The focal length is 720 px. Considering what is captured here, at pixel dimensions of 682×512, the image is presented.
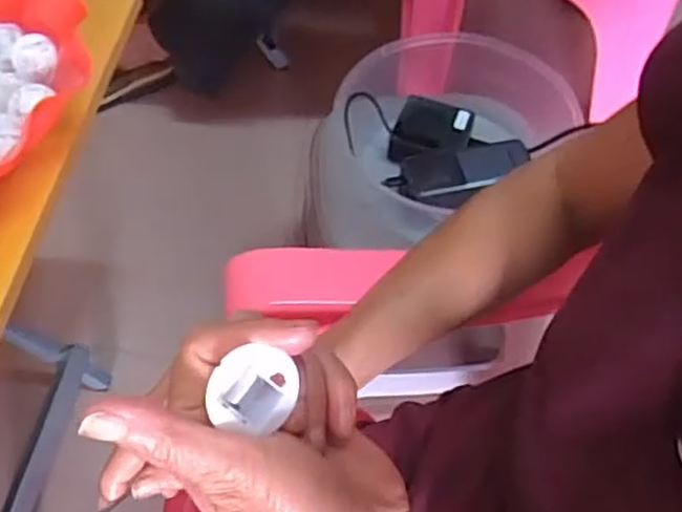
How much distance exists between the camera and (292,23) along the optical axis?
1.271 m

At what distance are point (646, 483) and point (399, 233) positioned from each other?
485 mm

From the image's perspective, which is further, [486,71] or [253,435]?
[486,71]

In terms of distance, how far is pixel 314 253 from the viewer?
48.2 cm

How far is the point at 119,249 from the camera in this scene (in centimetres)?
109.2

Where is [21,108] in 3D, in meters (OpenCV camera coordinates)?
(-0.224, -0.103, 0.507)

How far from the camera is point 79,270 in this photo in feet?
3.466

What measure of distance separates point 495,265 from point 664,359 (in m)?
0.158

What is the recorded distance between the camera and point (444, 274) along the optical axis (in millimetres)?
430

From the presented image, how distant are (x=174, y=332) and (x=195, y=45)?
51.7 cm

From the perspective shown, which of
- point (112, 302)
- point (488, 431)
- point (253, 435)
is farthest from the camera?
point (112, 302)

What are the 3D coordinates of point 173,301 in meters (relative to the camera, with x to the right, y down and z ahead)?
(-0.250, 0.068, 1.081)

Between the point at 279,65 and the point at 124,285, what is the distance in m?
0.487

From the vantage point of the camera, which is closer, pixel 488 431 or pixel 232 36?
pixel 488 431

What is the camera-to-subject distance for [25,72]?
0.529 m

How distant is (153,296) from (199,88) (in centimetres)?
40.1

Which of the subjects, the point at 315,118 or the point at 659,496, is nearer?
the point at 659,496

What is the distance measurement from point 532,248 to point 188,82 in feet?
3.151

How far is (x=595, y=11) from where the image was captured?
1.030 metres

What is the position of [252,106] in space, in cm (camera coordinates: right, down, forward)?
(-15.8, -26.6, 128.9)

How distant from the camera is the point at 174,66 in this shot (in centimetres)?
125.0

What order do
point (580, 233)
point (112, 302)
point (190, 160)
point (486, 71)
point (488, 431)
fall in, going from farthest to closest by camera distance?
point (190, 160) > point (112, 302) > point (486, 71) > point (580, 233) > point (488, 431)

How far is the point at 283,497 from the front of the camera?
23.6cm
